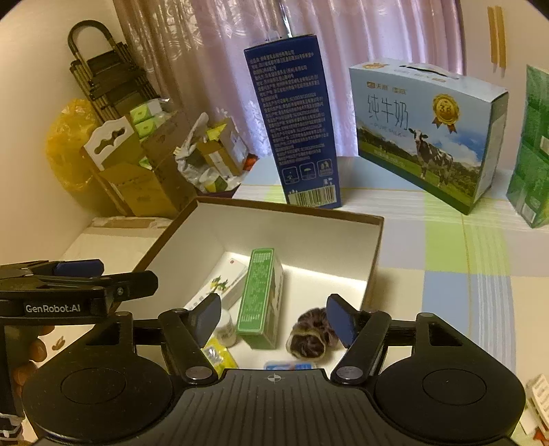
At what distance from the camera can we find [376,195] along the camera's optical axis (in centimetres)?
42.8

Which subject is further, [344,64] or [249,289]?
[344,64]

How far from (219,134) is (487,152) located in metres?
0.85

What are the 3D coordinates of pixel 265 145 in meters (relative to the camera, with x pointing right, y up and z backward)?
(-0.054, 0.550, -1.498)

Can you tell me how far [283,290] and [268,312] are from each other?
7.5cm

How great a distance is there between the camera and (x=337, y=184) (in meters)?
0.39

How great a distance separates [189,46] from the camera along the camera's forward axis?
1.15 meters

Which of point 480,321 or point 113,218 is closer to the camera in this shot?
point 480,321

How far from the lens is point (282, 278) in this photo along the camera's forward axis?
0.34 metres

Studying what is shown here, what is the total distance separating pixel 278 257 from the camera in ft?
1.18

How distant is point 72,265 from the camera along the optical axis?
0.628ft

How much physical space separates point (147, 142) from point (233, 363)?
89.9 cm

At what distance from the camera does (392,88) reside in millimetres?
338

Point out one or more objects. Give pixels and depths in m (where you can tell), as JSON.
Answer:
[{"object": "fuzzy hair tie", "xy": [306, 338]}, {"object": "yellow packet", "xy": [218, 355], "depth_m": 0.291}, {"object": "green carton", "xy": [260, 294], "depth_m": 0.279}]

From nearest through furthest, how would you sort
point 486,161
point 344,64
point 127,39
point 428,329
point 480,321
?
point 428,329 → point 480,321 → point 486,161 → point 344,64 → point 127,39

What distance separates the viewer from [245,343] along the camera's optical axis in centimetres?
30.1

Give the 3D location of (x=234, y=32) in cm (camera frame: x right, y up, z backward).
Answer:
(-21.1, 107.7, -103.2)

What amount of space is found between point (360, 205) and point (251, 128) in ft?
3.95
